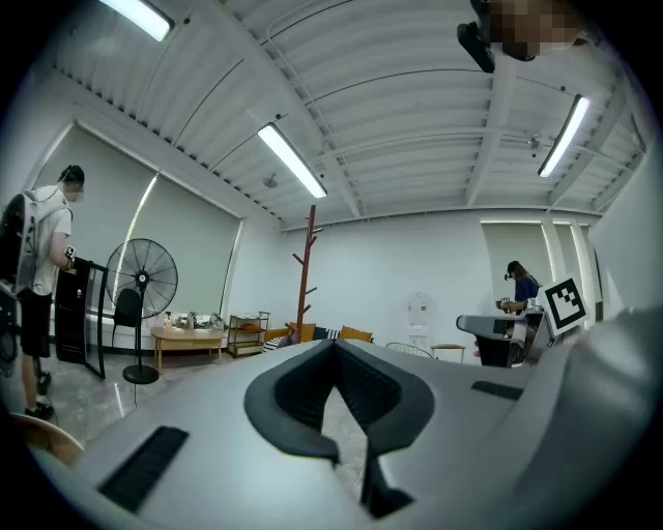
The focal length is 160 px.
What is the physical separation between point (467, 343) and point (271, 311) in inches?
139.51

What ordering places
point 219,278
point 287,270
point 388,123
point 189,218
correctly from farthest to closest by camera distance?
point 287,270 > point 219,278 > point 189,218 > point 388,123

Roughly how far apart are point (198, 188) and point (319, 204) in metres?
2.09

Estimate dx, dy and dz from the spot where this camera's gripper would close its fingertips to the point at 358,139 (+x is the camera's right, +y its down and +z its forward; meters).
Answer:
(0.304, -1.498, 1.378)

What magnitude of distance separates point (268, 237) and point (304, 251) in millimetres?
845

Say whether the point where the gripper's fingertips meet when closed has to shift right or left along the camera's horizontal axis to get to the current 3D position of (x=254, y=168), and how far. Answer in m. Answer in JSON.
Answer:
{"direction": "left", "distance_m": 1.163}

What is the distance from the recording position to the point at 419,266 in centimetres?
225.6

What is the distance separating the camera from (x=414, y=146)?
4.741ft

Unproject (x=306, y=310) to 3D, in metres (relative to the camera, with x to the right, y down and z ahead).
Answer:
(-0.138, 0.243, 0.820)

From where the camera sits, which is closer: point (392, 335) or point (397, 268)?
point (392, 335)

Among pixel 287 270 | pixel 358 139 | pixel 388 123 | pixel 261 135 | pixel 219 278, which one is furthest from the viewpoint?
pixel 287 270

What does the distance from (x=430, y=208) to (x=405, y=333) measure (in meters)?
2.02

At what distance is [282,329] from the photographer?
2.63 meters

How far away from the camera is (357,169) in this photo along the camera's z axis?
1944 millimetres

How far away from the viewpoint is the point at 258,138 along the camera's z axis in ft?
4.88

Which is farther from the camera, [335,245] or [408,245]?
[335,245]

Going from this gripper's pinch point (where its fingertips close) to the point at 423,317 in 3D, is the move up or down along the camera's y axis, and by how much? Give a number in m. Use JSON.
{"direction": "down", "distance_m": 0.654}

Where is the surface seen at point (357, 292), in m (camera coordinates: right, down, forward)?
(0.437, 0.454, 2.552)

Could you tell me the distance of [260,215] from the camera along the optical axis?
301.8 centimetres

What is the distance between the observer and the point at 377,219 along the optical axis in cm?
277.1

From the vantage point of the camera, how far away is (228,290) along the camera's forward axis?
244.1cm

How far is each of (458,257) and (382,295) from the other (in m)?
1.35

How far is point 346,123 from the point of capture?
1317 millimetres

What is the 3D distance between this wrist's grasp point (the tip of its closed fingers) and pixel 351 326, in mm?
2529

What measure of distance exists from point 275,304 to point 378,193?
295.3cm

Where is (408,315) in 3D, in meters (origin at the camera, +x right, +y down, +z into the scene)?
(1.080, 0.703, 2.008)
